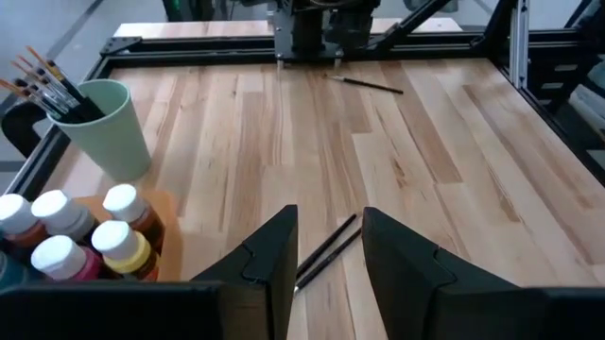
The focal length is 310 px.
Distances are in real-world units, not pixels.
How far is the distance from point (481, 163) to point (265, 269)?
0.446 m

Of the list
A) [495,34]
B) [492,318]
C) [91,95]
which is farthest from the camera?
[495,34]

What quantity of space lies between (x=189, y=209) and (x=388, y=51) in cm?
47.1

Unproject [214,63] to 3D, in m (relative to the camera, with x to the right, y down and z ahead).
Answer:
(-0.171, -0.207, 0.579)

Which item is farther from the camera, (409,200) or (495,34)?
(495,34)

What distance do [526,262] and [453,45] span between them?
18.03 inches

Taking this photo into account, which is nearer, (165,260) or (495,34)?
(165,260)

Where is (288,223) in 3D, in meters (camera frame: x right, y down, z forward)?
(-0.005, 0.015, 0.089)

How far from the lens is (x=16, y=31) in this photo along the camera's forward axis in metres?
2.251

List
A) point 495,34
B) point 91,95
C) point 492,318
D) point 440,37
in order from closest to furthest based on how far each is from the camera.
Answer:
point 492,318, point 91,95, point 495,34, point 440,37

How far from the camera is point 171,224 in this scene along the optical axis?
0.297 metres

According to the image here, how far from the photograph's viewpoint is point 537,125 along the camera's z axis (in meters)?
0.485

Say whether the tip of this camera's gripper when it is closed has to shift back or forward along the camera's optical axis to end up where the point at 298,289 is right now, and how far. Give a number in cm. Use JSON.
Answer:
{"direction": "forward", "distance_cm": 19.5}

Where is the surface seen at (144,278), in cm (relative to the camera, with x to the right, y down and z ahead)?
(-14.1, 9.2, 26.7)

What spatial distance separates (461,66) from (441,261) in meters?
0.642

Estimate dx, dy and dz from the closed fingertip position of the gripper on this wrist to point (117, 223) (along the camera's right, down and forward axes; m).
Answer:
(-0.157, 0.021, 0.130)

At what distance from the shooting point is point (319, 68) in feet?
1.904

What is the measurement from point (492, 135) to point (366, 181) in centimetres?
22.8

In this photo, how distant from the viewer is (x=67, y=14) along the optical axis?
8.120 ft

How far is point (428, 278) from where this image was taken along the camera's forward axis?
0.061m

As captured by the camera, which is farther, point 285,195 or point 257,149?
point 257,149

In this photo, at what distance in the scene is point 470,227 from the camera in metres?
0.359

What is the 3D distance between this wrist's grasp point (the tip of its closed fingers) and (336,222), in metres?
0.255

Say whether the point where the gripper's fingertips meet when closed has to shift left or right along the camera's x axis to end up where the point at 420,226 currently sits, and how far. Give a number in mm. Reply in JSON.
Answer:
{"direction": "right", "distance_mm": 126}

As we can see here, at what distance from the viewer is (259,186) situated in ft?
1.285

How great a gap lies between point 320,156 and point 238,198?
0.128 meters

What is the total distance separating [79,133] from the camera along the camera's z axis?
1.029 ft
